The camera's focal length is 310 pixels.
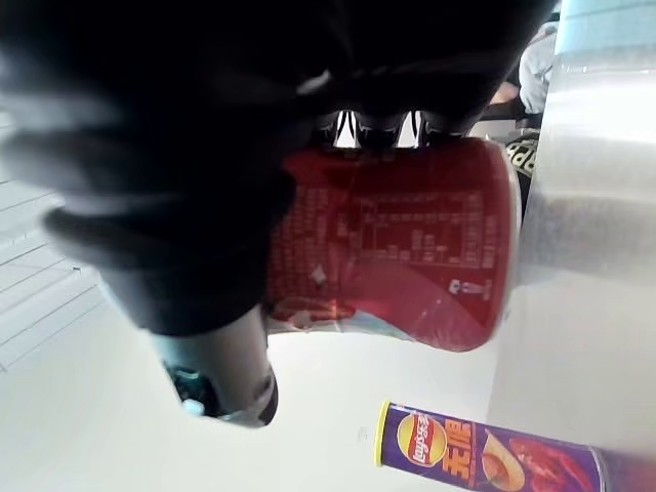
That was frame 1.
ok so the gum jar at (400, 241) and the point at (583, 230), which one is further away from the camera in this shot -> The point at (583, 230), I'd say.
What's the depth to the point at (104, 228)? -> Close to 5.6 centimeters.
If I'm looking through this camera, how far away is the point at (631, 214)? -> 29.2 centimeters from the camera.
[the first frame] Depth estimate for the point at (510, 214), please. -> It's 8.2 centimeters away.
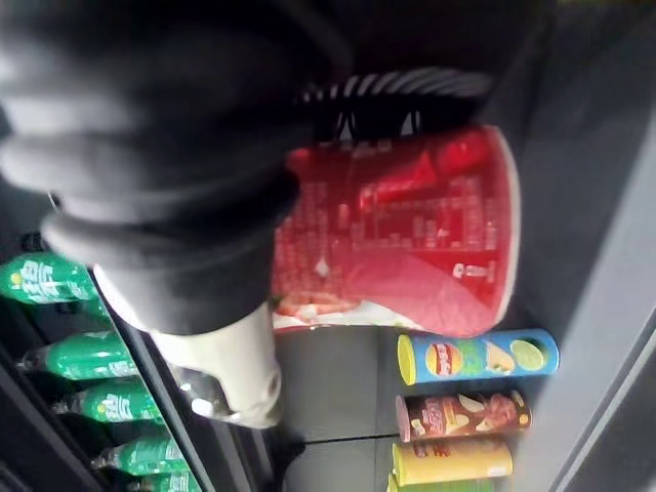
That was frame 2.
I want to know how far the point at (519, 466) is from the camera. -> The point at (519, 466) sits about 50.5 centimeters away.
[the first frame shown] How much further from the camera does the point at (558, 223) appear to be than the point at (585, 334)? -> 6.7 centimeters behind.
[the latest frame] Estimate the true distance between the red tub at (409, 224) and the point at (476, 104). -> 5.7 centimeters
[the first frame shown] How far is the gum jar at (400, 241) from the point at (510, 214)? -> ~2.9 centimeters
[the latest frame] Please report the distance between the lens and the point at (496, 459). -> About 49.5 centimeters from the camera.
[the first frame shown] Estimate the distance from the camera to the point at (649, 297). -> Roughly 26.1 centimeters.
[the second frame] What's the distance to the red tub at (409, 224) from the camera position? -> Looks like 7.8 centimeters.
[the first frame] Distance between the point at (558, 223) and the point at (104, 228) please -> Close to 49.9 centimeters.
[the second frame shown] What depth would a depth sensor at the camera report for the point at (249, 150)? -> Around 6.2 centimeters.
